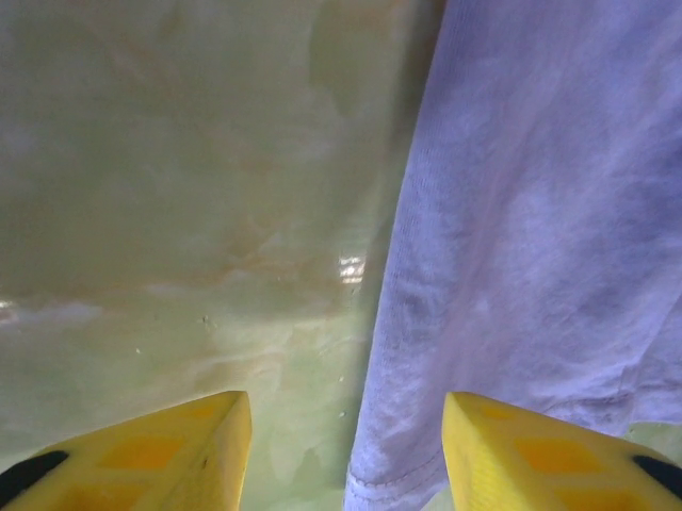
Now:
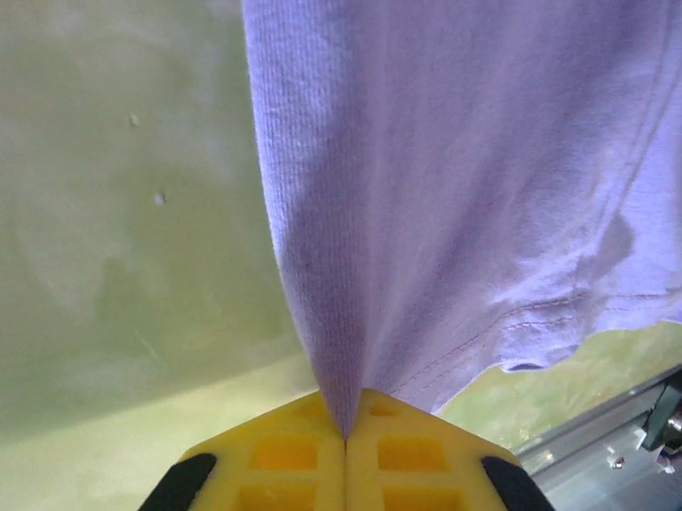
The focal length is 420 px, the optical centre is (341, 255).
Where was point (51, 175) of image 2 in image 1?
[296, 410]
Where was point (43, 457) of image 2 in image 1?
out of view
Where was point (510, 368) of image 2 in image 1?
hidden
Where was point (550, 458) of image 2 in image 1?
out of view
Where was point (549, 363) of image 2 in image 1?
hidden
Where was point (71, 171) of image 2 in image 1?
[306, 407]
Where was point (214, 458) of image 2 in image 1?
on the gripper
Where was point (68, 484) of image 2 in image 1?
out of view
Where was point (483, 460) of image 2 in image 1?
on the gripper
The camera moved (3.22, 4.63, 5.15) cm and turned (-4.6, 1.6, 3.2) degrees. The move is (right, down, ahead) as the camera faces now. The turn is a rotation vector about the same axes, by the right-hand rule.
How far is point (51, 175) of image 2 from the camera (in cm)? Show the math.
In image 1: (296, 410)
Lens distortion: small
Without the rotation = (296, 410) rotated by (4.6, -1.6, -3.2) degrees = (293, 376)
Shift in x = 293 - 51 = 242 px
Pixels from centre = 293 - 341 = -48 px
Depth = (focal length · move right - pixels from centre · move ahead) / shift = (420 · 3.22 - (-48) · 5.15) / 242 = (1352.4 - (-247.2)) / 242 = 1599.6 / 242 = 6.6 cm
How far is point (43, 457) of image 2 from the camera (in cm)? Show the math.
In image 1: out of view, so can't triangulate
Estimated depth ≈ 8.7 cm
